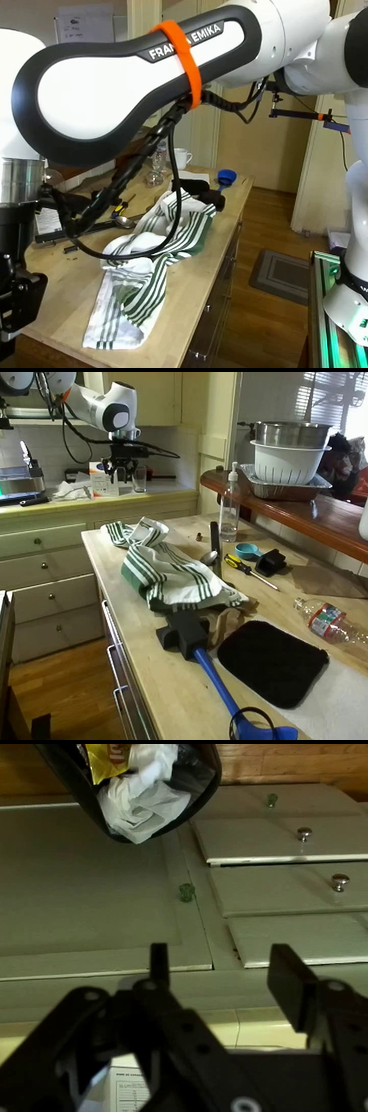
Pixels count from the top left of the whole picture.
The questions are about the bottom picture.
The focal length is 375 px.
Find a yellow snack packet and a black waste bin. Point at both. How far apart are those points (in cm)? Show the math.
Yellow snack packet: pixel (106, 762), depth ≈ 54.9 cm
Black waste bin: pixel (75, 784), depth ≈ 57.2 cm
Difference in the image plane ≈ 5.6 cm
Depth difference = 57.2 - 54.9 = 2.3 cm
Distance = sqrt(difference in the image plane^2 + depth difference^2) = sqrt(5.6^2 + 2.3^2) = 6.1 cm
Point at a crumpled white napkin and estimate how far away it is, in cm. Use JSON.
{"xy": [142, 804], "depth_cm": 58.5}
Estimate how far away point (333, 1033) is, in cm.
9.4
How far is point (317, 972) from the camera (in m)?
0.506
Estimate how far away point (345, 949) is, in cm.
53.2
